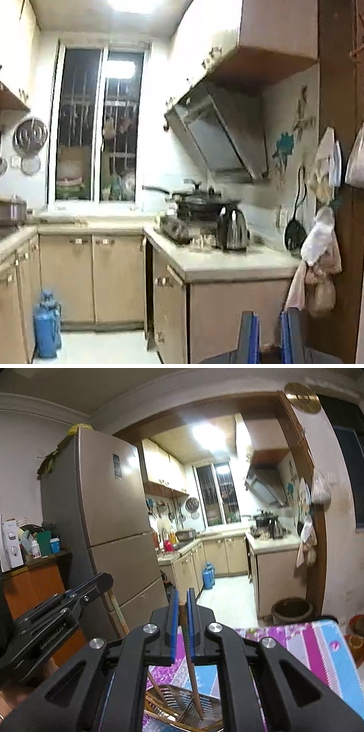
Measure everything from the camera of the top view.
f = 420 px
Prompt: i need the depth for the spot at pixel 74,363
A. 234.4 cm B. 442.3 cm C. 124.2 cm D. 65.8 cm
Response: A

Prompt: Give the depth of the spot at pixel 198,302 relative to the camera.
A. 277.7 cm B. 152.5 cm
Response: B

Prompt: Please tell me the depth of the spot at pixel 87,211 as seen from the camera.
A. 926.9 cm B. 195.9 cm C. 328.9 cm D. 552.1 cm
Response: C

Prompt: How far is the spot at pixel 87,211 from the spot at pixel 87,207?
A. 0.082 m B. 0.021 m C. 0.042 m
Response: C

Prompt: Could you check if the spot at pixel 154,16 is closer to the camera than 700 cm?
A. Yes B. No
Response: A

